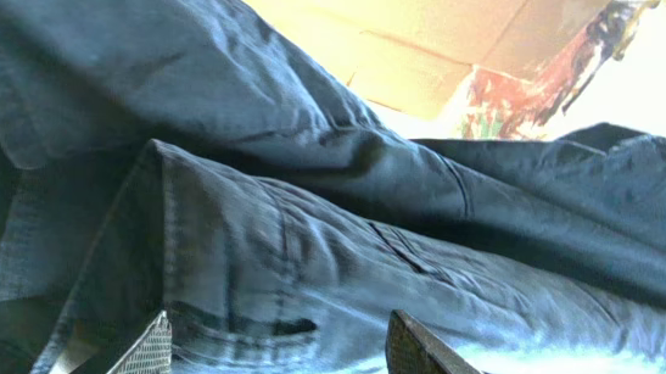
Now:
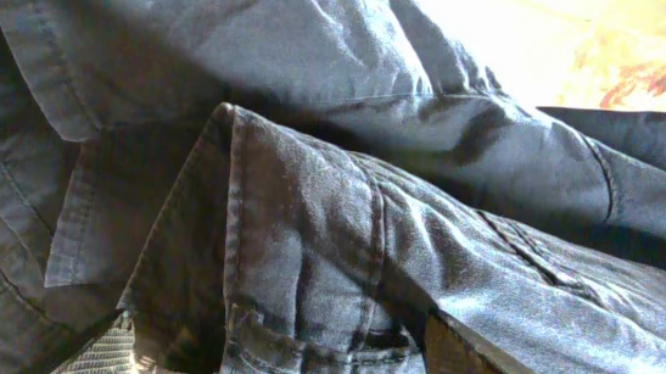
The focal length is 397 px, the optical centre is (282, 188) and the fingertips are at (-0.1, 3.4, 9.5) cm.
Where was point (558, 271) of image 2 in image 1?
[424, 263]
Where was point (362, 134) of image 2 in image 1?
[273, 155]
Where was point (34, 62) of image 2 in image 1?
out of view
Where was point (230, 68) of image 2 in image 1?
[165, 104]
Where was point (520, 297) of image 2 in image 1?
[394, 283]
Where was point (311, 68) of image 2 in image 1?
[230, 104]
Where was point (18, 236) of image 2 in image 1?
out of view
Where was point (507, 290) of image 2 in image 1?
[384, 279]
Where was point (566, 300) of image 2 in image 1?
[427, 283]
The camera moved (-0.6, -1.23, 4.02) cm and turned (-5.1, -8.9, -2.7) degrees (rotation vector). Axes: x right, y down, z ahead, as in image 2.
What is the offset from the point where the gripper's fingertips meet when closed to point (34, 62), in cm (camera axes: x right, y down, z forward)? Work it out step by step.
In image 1: out of view, so can't triangulate
Depth ≈ 13.2 cm
Right of the camera = (x - centre x) * depth / focal length = (34 - 282) * 13.2 / 397 = -8.2 cm
Down from the camera = (y - centre y) * depth / focal length = (62 - 188) * 13.2 / 397 = -4.2 cm
From the fingertips = (right, down, depth) - fingertips = (-8.2, -4.2, 13.2) - (-0.1, 3.4, 9.5) = (-8.1, -7.6, 3.7) cm
If I closed now, would that point be between the fingertips? no
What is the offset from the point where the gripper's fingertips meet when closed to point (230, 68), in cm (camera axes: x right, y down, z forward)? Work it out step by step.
In image 1: (165, 104)
Lens distortion: small
With the camera's turn undone = (165, 104) rotated by (5.1, 8.9, 2.7) degrees = (233, 66)
Shift in x = 233 - 230 = 3 px, too small to triangulate
Depth ≈ 14.3 cm
Right of the camera = (x - centre x) * depth / focal length = (230 - 282) * 14.3 / 397 = -1.9 cm
Down from the camera = (y - centre y) * depth / focal length = (68 - 188) * 14.3 / 397 = -4.3 cm
From the fingertips = (right, down, depth) - fingertips = (-1.9, -4.3, 14.3) - (-0.1, 3.4, 9.5) = (-1.8, -7.7, 4.8) cm
If I closed now, would that point be between the fingertips? no
